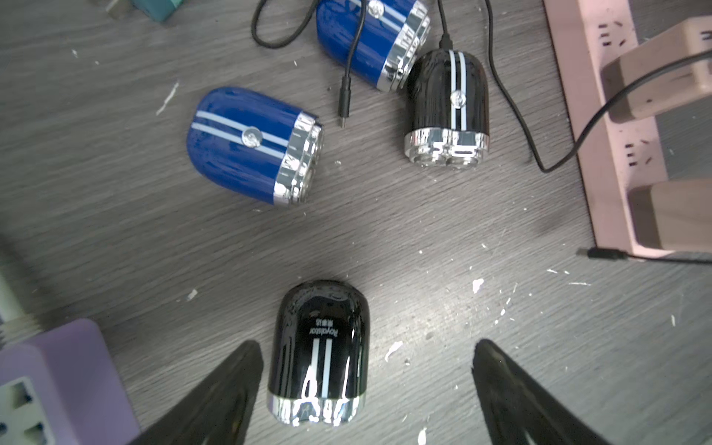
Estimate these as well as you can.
[request] Relative to the hand, does the pink power strip fall on the left or right?
[reply] Right.
[request] How far does the black electric shaver at pixel (320, 356) sit from the gripper fingertips? Roughly is fine.
[reply] 46 millimeters.
[request] From the camera, how far is the pink power strip? Roughly is fine.
[reply] 181 millimeters.
[request] Self-check: in my camera frame, up or down to aim at the pink power strip?
[reply] Up.
